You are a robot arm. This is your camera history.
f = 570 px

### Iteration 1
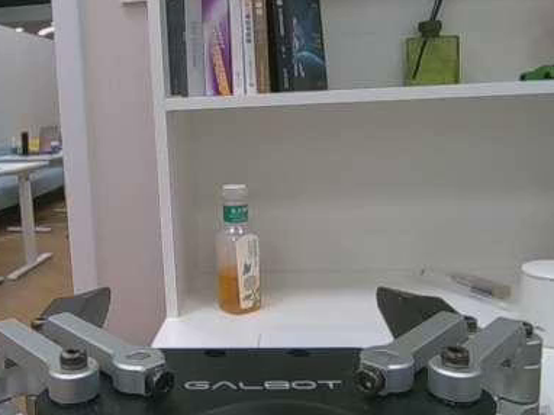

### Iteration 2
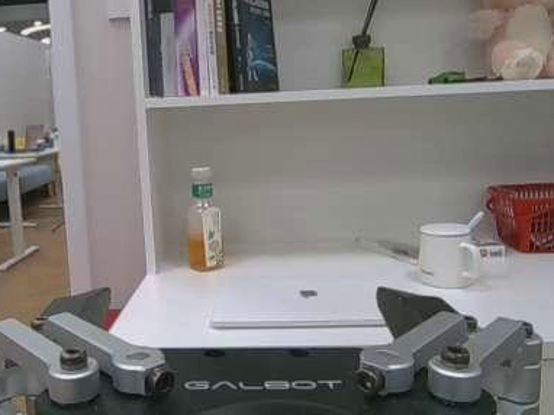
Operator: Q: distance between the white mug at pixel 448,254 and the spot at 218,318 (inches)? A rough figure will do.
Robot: approx 16 inches
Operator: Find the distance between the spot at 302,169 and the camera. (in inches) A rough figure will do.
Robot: Looks like 53 inches.
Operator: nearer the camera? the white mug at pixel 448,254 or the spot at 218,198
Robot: Should be the white mug at pixel 448,254.
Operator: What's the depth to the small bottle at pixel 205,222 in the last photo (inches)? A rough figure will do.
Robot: It's roughly 44 inches from the lens.
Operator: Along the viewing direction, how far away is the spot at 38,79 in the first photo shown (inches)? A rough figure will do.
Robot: Around 276 inches.
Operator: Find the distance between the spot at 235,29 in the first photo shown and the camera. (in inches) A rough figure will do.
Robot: Close to 35 inches.
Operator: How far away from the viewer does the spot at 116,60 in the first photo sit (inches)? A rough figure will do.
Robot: About 42 inches.
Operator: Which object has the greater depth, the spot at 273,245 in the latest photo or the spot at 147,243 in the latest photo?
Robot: Looks like the spot at 273,245 in the latest photo.
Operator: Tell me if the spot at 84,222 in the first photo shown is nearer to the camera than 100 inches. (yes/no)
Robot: Yes.
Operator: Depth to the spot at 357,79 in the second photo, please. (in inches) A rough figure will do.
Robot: Somewhere near 48 inches.
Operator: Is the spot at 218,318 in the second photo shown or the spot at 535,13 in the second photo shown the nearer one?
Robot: The spot at 218,318 in the second photo shown is nearer the lens.
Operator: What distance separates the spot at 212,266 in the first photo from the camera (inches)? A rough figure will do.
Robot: The depth is 45 inches.
